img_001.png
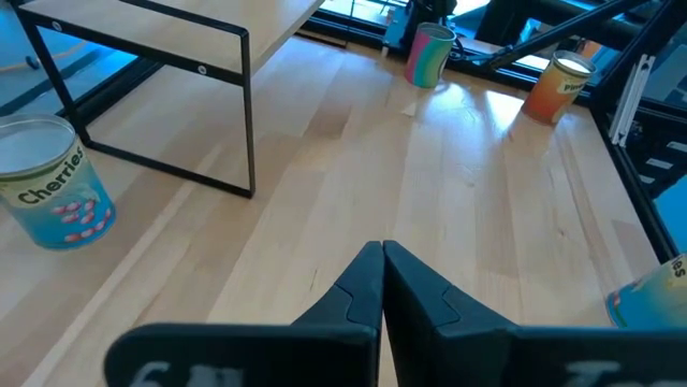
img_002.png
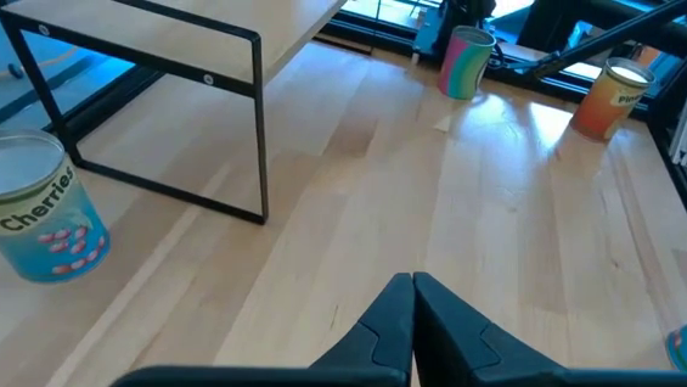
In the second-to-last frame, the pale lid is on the left.
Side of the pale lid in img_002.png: left.
